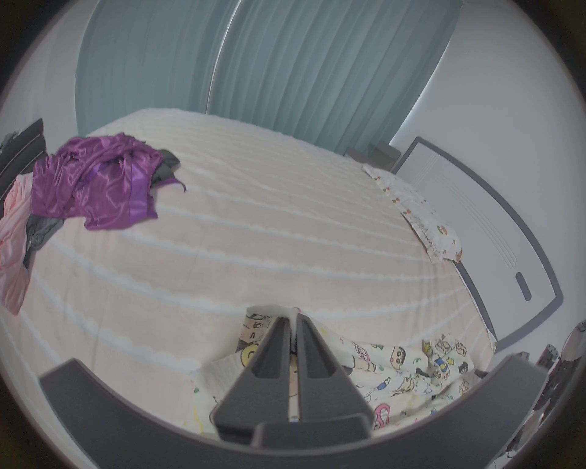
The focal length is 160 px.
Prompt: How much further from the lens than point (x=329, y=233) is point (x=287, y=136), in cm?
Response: 54.0

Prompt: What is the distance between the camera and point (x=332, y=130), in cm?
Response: 120.6

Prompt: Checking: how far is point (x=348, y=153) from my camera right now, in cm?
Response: 140.2

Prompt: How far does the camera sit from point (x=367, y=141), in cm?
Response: 133.4

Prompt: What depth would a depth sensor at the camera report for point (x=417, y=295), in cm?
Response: 33.3

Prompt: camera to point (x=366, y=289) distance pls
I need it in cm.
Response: 29.1

